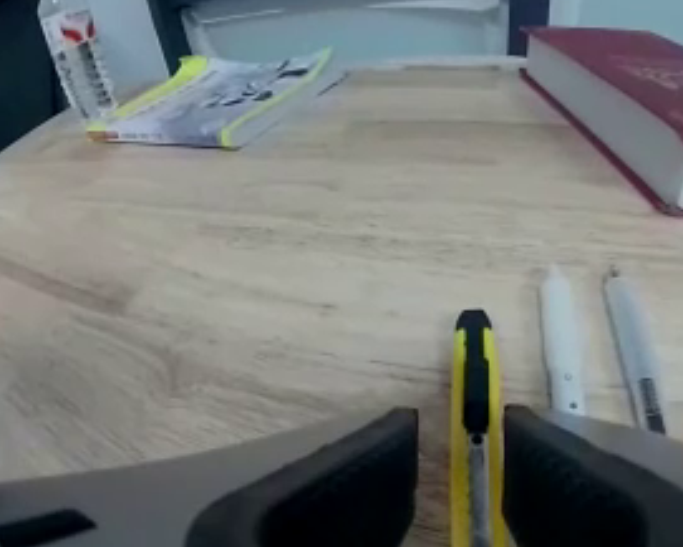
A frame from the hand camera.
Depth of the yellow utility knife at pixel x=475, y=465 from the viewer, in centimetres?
11.2 centimetres

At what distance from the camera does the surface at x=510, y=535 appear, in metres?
0.101 metres

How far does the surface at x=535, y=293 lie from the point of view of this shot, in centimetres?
15.0 centimetres

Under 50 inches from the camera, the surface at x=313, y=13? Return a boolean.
true

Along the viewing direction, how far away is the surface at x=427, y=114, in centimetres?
30.6 centimetres

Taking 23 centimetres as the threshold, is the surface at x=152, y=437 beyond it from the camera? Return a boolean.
false

